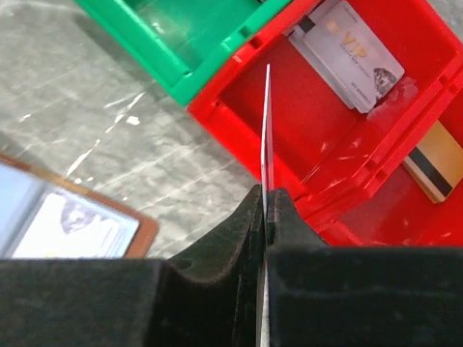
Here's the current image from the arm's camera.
From the camera's view, which side of the white VIP card at [350, 53] should I push, left or right, to slide it toward the gold card at [437, 159]?
(A) right (B) left
Answer: B
After a quarter turn counterclockwise, is the gold card at [437, 159] above or below the white VIP card at [350, 53]?
(A) above (B) below
Answer: A
